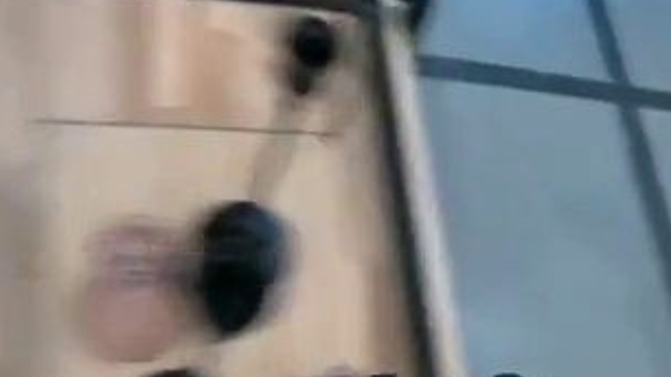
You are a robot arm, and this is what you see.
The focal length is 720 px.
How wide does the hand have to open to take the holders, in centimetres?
6.0 cm
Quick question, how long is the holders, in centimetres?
9.0 cm
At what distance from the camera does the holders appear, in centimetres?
45.4 cm
